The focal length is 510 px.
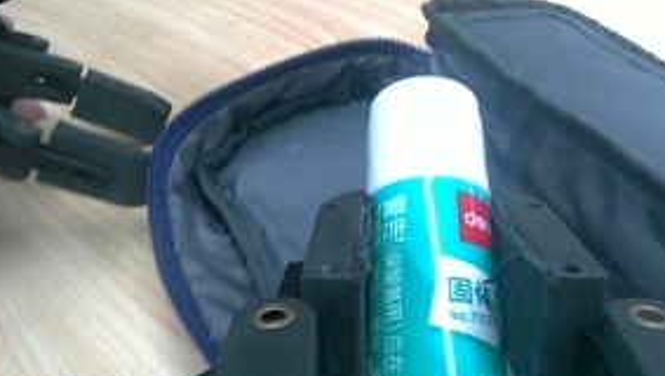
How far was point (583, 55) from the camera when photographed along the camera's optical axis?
0.742ft

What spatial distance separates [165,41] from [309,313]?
30.4 centimetres

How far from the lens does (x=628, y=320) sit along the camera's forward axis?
0.209 feet

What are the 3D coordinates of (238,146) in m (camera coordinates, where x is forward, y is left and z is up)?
(0.239, 0.042, 0.019)

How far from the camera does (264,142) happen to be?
0.783ft

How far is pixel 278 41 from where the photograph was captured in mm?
316

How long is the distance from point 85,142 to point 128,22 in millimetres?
196

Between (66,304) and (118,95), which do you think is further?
(118,95)

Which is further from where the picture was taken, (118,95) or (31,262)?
(118,95)

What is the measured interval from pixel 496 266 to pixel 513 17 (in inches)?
7.73

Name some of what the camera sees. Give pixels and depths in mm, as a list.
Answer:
- open pouch [278, 172]: 225 mm
- glue stick [431, 276]: 86 mm

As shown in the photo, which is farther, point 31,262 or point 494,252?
point 31,262

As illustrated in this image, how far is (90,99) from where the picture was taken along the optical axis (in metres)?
0.255

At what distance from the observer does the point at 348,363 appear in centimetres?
7.6

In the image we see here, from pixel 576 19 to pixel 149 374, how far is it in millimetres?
258

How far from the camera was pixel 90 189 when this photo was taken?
200mm

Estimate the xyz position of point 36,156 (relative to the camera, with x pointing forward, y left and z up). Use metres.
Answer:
(0.189, 0.102, 0.011)

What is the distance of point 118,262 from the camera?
0.730 feet
